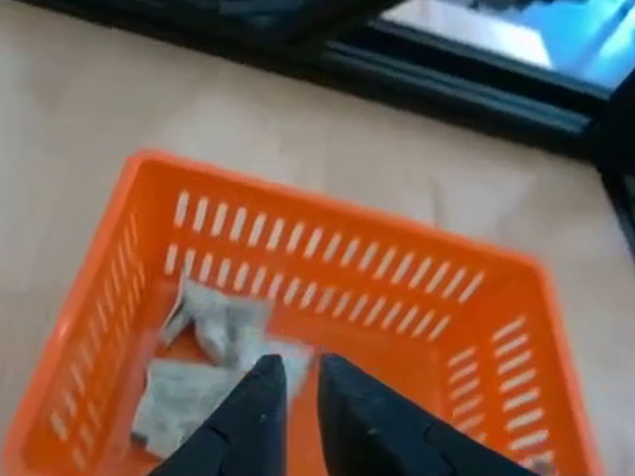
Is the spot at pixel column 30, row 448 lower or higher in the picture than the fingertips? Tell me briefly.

In the picture, the spot at pixel column 30, row 448 appears lower than the fingertips.

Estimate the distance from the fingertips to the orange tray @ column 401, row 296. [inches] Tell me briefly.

Around 4.4 inches, I'd say.

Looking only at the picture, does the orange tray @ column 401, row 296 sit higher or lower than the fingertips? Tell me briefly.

The orange tray @ column 401, row 296 is higher in the picture.

